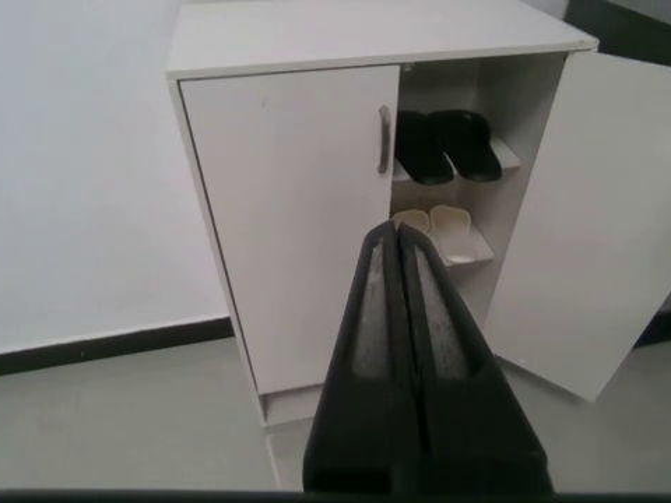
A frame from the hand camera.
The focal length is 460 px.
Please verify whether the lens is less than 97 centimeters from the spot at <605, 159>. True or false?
True

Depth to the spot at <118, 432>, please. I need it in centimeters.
106.7 centimeters

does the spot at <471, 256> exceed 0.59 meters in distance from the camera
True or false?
True

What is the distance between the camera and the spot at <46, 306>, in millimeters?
1072 millimeters

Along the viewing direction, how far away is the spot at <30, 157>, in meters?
0.834 meters

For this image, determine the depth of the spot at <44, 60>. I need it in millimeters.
739 millimeters

